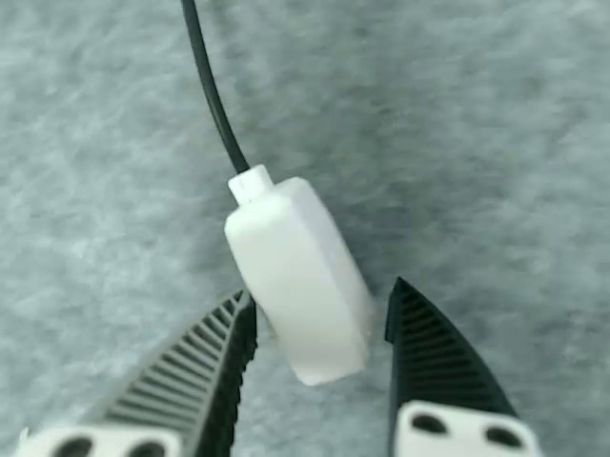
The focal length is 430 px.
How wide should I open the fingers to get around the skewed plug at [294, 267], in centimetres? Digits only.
2.8
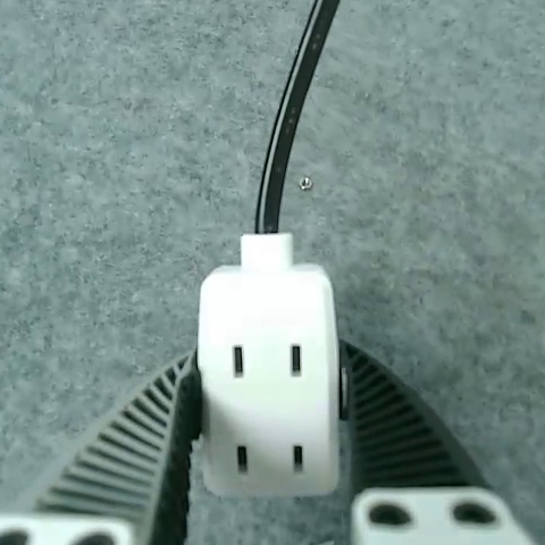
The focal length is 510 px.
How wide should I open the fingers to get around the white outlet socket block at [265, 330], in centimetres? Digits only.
3.0
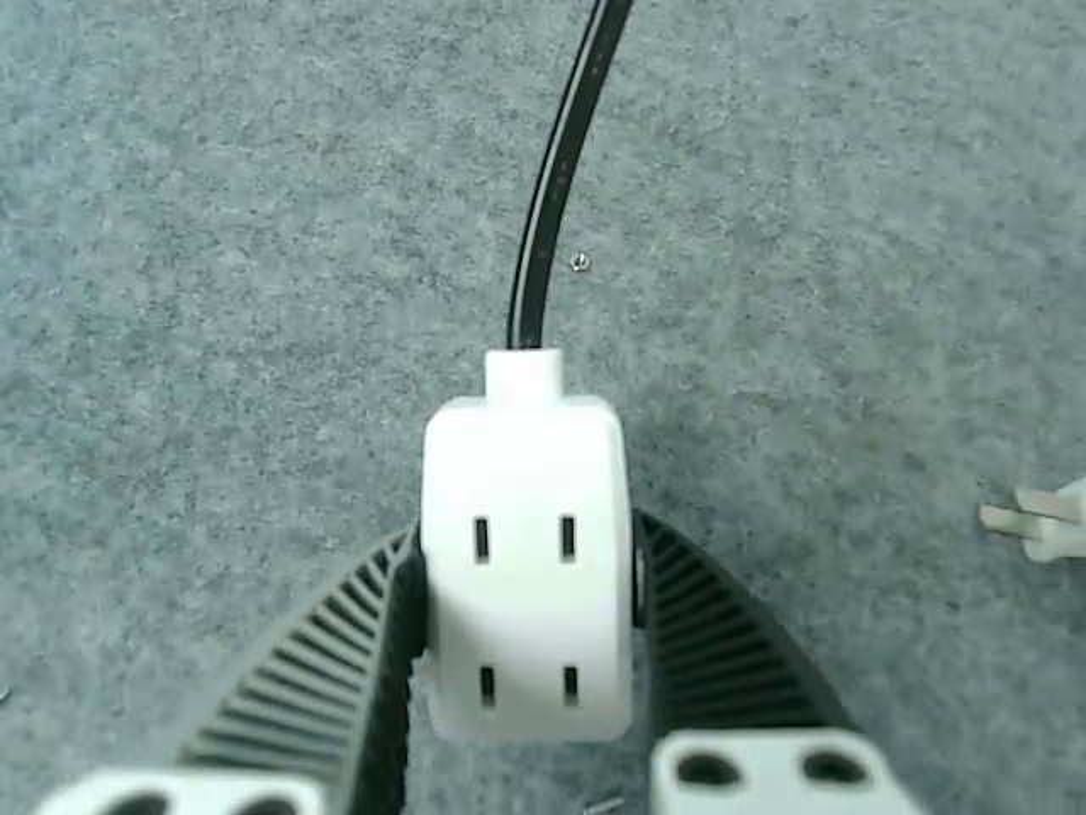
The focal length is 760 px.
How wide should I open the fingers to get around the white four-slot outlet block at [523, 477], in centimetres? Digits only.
3.0
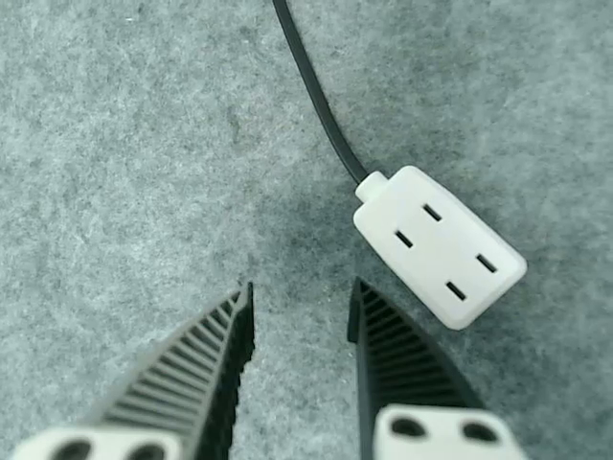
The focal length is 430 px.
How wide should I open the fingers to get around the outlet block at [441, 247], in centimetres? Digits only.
2.9
